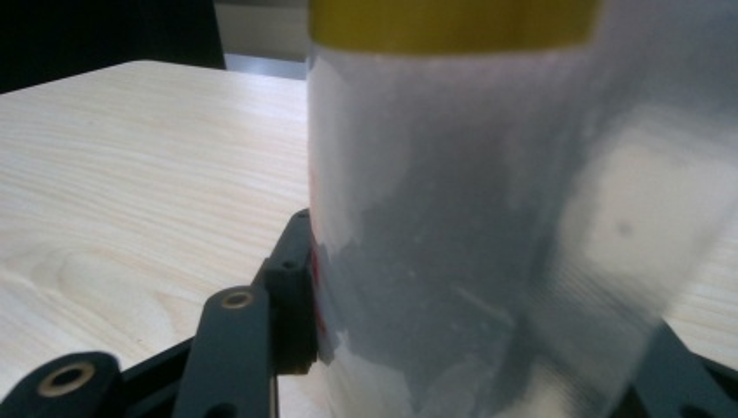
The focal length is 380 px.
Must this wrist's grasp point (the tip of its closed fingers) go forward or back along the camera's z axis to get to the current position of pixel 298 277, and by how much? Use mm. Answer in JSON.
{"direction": "back", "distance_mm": 36}

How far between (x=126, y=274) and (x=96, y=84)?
0.39m

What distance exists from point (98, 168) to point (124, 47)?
2.784ft

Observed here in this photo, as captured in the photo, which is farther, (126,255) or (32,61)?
(32,61)

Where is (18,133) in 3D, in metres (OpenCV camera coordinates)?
(-0.324, -0.072, 0.348)

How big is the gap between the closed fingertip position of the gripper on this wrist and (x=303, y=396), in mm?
83

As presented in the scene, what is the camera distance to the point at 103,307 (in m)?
0.18

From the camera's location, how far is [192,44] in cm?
115.2

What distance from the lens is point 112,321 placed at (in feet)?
0.58

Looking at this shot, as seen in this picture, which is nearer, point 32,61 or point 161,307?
point 161,307

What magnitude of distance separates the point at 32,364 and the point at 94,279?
0.162ft

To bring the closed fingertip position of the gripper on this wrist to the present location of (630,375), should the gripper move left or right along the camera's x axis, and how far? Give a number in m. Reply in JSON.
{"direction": "right", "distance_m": 0.029}

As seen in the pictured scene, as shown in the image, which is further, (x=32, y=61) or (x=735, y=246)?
(x=32, y=61)

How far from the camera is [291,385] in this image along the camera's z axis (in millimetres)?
153

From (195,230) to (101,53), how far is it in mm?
932

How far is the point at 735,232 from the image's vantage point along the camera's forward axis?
23.8cm

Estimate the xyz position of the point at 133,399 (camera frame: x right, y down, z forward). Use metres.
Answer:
(-0.038, 0.030, 0.060)

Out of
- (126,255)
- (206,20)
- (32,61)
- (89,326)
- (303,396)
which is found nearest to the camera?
(303,396)

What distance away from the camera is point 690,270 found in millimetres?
209

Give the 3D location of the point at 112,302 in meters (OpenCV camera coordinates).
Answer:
(-0.127, 0.046, 0.187)

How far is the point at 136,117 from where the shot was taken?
15.05 inches

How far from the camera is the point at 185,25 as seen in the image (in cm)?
111.1

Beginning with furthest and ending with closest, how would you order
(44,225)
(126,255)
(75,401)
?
(44,225)
(126,255)
(75,401)

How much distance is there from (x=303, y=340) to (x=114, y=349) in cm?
13.6

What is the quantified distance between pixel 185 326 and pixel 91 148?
0.24 metres

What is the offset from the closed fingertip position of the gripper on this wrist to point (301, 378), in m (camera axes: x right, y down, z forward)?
(-0.036, 0.061, 0.043)

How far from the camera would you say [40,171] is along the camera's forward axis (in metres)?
0.29
